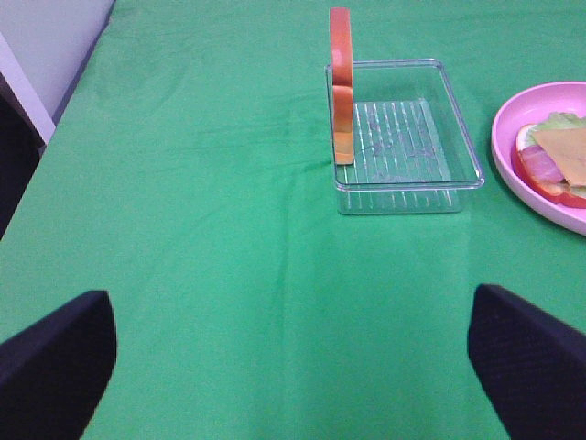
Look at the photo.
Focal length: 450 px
Image-space vertical direction needed to move the green cloth at pixel (277, 316) onto the cheese at pixel (564, 146): up or down?
=> Up
Tell me whether the cheese at pixel (564, 146) is left or right of the green cloth at pixel (277, 316) in the image.
=> Right
